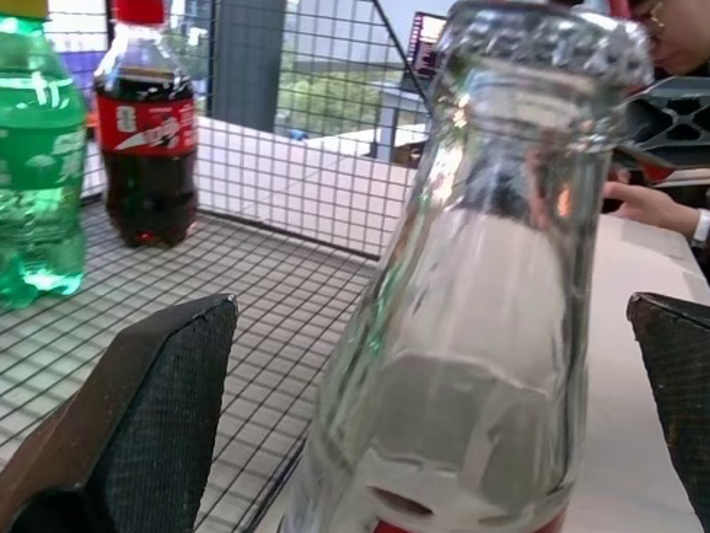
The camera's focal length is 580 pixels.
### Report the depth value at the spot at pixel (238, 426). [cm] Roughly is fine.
I'd estimate 25 centimeters.

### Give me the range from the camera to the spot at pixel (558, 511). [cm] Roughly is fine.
Estimated at 10 centimeters.

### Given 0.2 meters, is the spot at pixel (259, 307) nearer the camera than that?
no

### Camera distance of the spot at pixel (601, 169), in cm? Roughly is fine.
That's 9 centimeters.

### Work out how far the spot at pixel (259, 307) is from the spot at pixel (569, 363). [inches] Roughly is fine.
Straight line: 11 inches.

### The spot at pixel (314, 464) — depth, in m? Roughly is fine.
Estimated at 0.10 meters.

